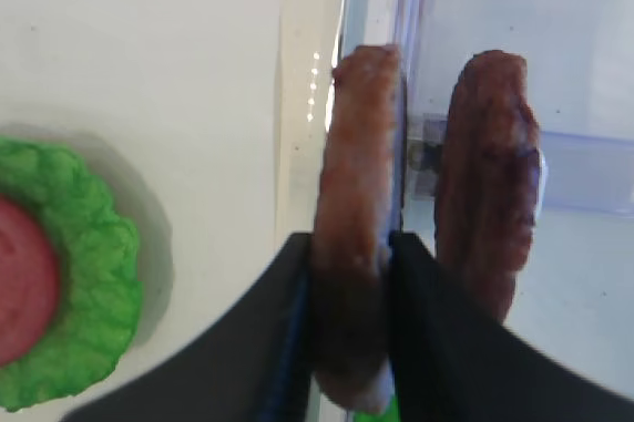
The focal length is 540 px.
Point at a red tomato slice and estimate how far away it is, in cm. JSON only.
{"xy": [26, 260], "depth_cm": 21.4}
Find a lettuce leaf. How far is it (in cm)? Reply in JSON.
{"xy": [48, 179], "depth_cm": 21.8}
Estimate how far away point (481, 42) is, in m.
0.22
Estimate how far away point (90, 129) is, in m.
0.23
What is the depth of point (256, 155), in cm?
23.4
